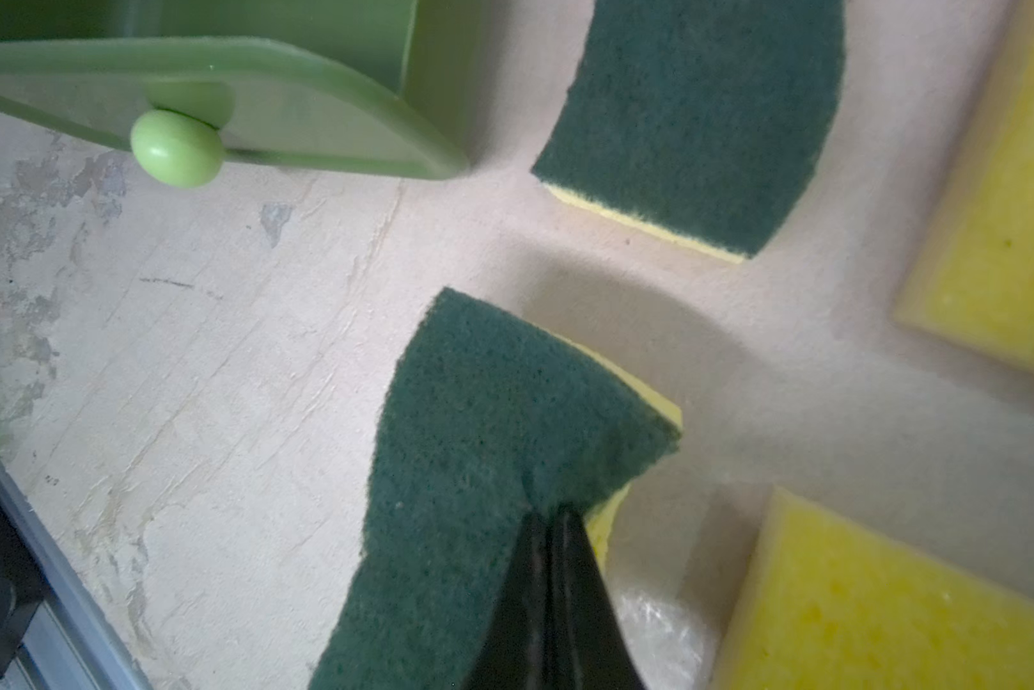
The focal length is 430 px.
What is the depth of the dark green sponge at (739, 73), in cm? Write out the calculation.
Physical size ≈ 6.6 cm
Opposite edges: (589, 33), (838, 100)
Size in the image = √((838 − 589)² + (100 − 33)²) = 258 px
Distance = focal length × physical size / size in the image = 430 × 6.6 / 258 = 11.0 cm
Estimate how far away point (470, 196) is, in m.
0.155
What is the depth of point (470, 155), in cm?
15.7
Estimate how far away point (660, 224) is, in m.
0.115
